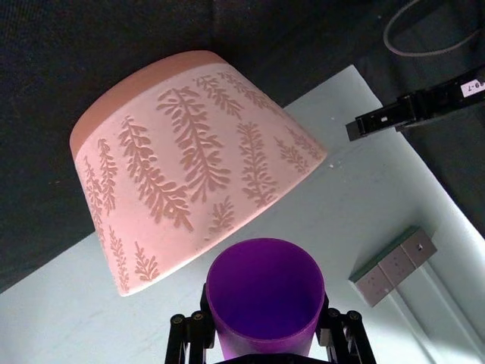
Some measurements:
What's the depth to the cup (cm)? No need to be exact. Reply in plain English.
Looking through the camera, the cup is about 17 cm away.
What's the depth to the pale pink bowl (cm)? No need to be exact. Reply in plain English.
Looking through the camera, the pale pink bowl is about 11 cm away.
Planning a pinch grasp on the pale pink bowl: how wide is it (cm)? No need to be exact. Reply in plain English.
The real width of the pale pink bowl is roughly 10 cm.
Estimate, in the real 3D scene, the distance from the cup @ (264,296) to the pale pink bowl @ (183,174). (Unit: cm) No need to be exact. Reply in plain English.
The cup and the pale pink bowl are 9 cm apart.
